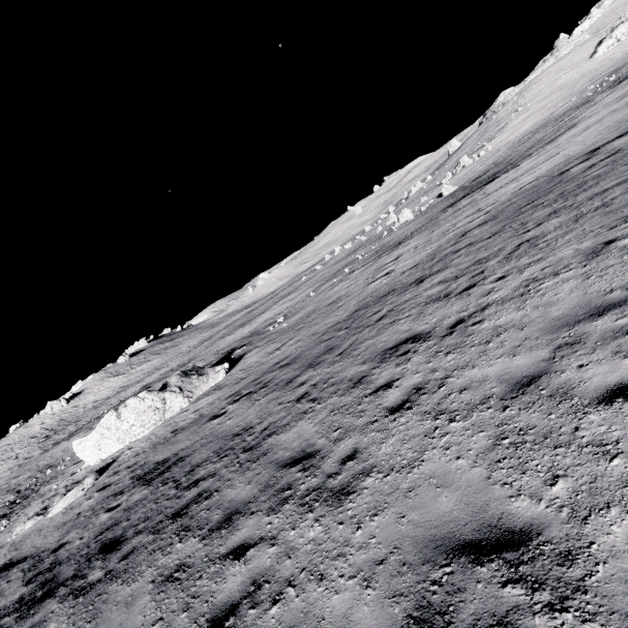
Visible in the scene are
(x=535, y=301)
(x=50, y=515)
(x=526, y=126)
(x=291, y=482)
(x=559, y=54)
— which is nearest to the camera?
(x=291, y=482)

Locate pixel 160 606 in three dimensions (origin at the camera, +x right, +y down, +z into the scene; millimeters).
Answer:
(-2420, 4627, 5181)

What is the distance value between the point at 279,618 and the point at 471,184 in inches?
1502

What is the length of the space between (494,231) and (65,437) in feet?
189

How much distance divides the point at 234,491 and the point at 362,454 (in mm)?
3293

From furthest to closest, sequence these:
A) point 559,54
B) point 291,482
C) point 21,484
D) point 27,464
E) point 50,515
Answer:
point 559,54, point 27,464, point 21,484, point 50,515, point 291,482

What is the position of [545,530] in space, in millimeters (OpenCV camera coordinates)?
(2151, 2009, 3088)

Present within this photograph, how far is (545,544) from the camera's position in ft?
9.80

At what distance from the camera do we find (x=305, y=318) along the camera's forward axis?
76.2 feet

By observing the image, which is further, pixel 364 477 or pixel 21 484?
pixel 21 484

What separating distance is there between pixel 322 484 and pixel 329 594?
1.91 metres

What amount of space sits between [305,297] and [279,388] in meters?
22.3

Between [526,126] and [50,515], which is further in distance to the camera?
[526,126]

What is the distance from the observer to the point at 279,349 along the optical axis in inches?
746

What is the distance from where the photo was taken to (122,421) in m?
18.5

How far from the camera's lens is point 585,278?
6.34 metres

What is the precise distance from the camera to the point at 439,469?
4450 millimetres

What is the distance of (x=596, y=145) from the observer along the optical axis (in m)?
15.3

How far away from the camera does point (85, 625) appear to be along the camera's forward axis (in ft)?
19.3

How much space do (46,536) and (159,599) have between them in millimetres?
10799

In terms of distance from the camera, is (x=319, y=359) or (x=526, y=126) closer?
(x=319, y=359)

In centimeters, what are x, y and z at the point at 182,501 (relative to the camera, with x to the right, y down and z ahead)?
(-331, 471, 827)

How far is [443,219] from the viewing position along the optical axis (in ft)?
78.2
